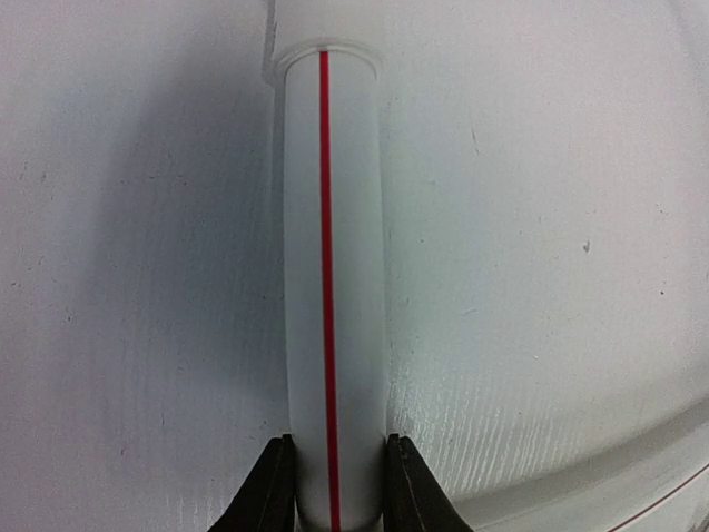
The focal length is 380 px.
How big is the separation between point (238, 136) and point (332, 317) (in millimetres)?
66

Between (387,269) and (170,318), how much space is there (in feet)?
0.221

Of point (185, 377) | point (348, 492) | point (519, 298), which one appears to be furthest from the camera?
point (519, 298)

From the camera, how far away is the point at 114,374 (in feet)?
0.322

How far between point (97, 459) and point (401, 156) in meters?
0.144

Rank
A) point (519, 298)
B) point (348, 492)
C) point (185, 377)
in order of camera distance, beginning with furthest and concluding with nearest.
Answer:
1. point (519, 298)
2. point (185, 377)
3. point (348, 492)

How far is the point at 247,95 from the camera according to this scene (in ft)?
0.362

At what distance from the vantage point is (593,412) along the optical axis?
0.128 m

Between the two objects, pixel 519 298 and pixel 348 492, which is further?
pixel 519 298

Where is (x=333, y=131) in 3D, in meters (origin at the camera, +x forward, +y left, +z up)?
(0.085, 0.005, 0.032)

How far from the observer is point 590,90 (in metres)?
0.137

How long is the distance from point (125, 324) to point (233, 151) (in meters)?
0.063

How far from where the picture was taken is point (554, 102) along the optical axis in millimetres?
132

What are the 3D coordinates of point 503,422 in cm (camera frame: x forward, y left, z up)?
(12.0, -5.3, -5.5)

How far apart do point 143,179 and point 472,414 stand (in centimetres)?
13.2

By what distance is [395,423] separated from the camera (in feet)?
0.371

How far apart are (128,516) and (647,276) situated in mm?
230

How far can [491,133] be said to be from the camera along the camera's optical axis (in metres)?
0.125

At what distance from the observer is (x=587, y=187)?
0.132 metres

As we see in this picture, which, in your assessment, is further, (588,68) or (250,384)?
(588,68)

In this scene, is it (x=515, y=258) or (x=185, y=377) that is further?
(x=515, y=258)

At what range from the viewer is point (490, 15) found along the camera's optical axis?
130 mm

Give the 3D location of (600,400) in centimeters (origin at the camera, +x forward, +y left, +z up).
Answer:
(12.9, -10.3, -5.6)
